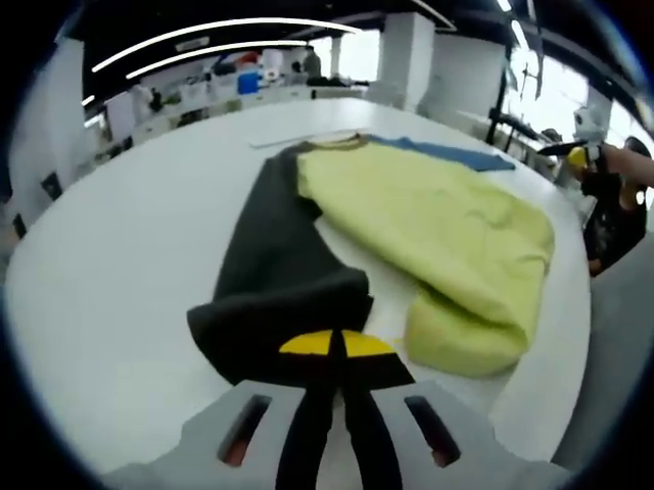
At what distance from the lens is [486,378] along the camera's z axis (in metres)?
0.096

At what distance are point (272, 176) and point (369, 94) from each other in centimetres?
261.0

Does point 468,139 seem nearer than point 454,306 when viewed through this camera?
No

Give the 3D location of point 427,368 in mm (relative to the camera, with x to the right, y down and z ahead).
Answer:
(57, 78, 108)

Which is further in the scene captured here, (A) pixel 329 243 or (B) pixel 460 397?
(A) pixel 329 243

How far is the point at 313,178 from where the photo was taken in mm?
233

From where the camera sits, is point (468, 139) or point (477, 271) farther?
point (468, 139)

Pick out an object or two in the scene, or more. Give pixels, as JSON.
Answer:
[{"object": "dark sleeve", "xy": [276, 286]}]

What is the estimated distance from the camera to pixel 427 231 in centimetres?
18.7

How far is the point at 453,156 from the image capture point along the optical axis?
0.388 meters

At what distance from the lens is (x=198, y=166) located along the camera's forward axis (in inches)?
12.08

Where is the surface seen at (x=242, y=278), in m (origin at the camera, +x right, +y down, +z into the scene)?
(-0.068, 0.028, 0.148)

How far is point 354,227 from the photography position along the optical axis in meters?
0.176

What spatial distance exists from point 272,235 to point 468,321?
0.164 m

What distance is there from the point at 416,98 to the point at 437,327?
4606 mm

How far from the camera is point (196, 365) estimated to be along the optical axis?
0.098 m

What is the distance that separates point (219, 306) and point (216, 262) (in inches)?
3.38

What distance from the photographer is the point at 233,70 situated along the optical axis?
374.4 centimetres
